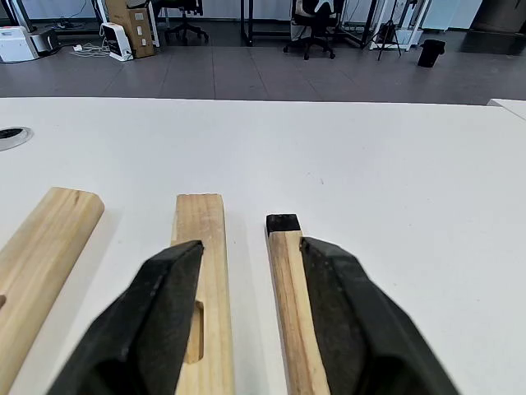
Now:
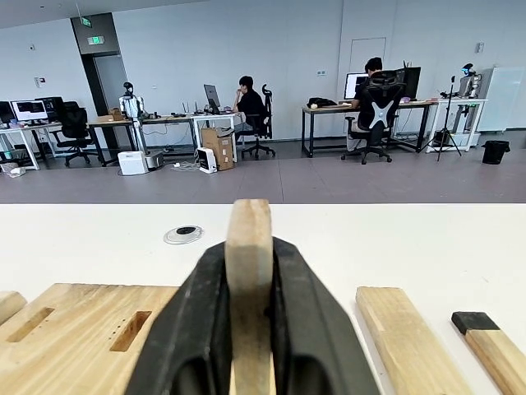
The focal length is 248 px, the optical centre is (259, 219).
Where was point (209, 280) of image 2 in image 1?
on the gripper
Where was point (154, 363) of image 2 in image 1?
on the gripper
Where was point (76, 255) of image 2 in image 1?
out of view
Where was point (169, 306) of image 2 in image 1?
on the gripper
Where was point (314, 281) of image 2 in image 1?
on the gripper
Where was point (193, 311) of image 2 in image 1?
on the gripper
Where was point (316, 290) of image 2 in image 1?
on the gripper
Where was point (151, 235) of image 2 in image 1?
out of view
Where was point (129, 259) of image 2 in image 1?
out of view
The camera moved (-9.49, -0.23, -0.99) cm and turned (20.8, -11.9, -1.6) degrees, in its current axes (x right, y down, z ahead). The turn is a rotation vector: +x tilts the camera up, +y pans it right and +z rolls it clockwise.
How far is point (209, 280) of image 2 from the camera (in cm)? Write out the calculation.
In image 1: it moves with the camera, so can't triangulate
Estimated depth ~ 6.7 cm
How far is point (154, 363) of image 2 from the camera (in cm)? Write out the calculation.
In image 1: it moves with the camera, so can't triangulate
Estimated depth ~ 5.2 cm
